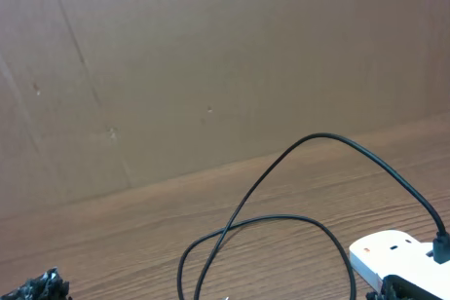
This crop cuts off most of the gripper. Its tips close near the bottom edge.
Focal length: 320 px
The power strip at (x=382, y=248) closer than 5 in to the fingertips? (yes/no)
no
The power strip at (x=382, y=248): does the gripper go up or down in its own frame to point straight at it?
down
